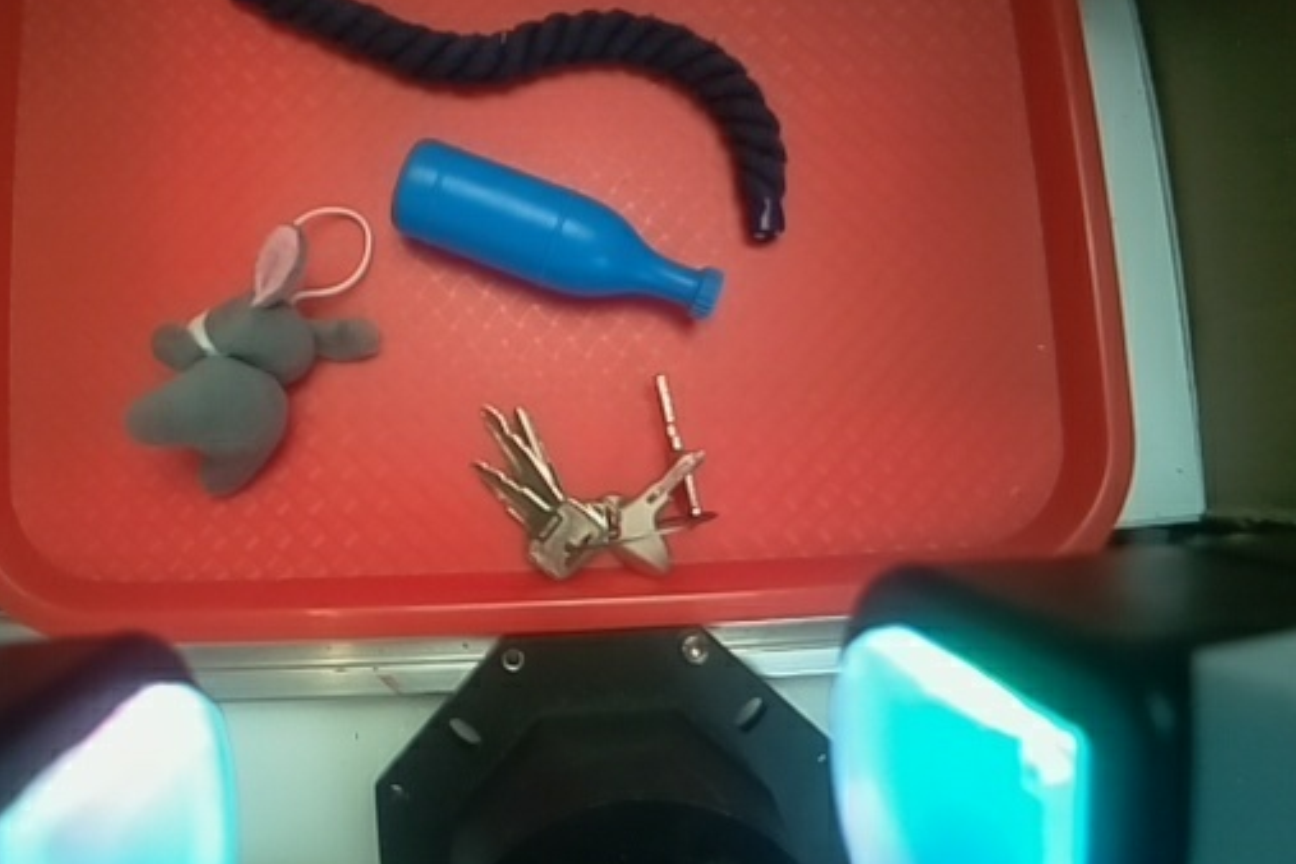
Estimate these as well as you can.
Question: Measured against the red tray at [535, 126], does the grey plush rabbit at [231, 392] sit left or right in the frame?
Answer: Left

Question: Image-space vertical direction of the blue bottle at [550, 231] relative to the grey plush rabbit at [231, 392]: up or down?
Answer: Up

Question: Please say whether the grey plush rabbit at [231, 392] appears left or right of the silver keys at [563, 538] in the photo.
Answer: Left

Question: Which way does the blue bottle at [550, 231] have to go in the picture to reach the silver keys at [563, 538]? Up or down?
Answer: Down

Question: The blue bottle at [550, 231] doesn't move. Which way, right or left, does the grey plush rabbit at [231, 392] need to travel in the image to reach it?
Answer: Right

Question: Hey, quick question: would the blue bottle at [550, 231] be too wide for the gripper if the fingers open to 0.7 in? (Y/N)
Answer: Y

